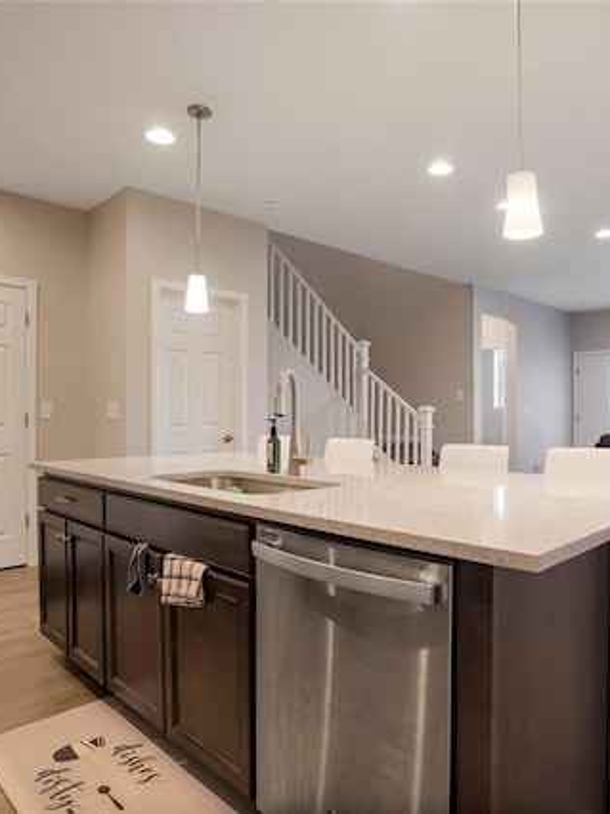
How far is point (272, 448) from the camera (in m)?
2.414
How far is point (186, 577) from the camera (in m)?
1.667
